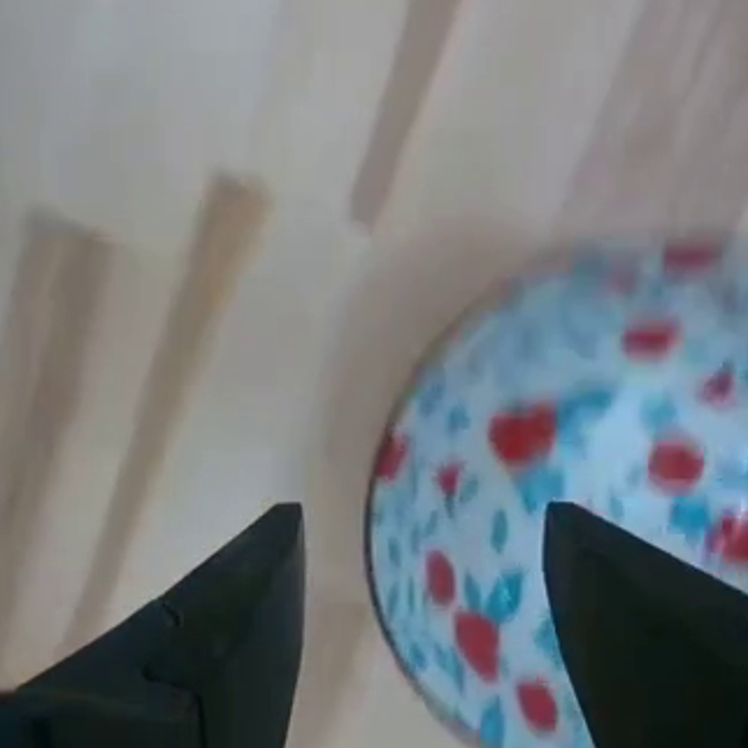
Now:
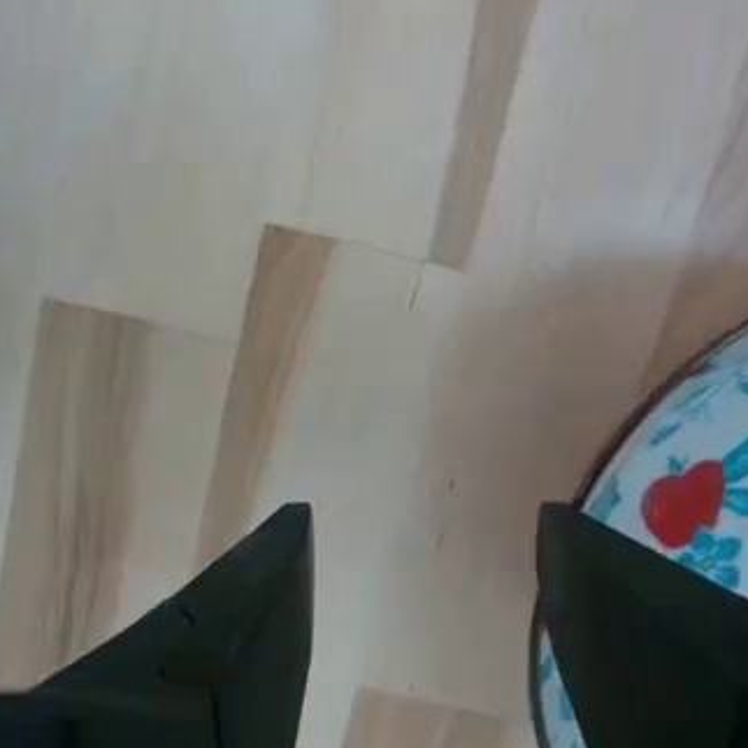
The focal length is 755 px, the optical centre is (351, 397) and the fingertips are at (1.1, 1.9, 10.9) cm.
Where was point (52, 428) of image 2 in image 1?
[24, 320]
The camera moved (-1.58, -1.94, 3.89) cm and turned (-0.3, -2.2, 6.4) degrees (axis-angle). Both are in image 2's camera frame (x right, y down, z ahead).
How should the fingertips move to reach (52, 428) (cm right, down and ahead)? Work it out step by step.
Same point in image 1: (24, 320)
Lens distortion: small
Corrected for the turn = (24, 320) rotated by (0.3, 2.2, -6.4) degrees = (51, 352)
Disparity in y = 352 - 428 = -76 px
Pixels from centre = 352 - 397 = -45 px
Depth = (focal length · move down - pixels from centre · move ahead) / disparity = (755 · (-1.94) - (-45) · 3.89) / (-76) = (-1464.7 - (-175.05)) / (-76) = -1289.65 / (-76) = 17.0 cm
Right of the camera = (x - centre x) · depth / focal length = (52 - 351) · 17.0 / 755 = -6.7 cm
Down from the camera = (y - centre y) · depth / focal length = (428 - 397) · 17.0 / 755 = 0.7 cm
From the fingertips = (right, down, depth) - fingertips = (-6.7, 0.7, 17.0) - (1.1, 1.9, 10.9) = (-7.8, -1.2, 6.1) cm
Between the fingers? no
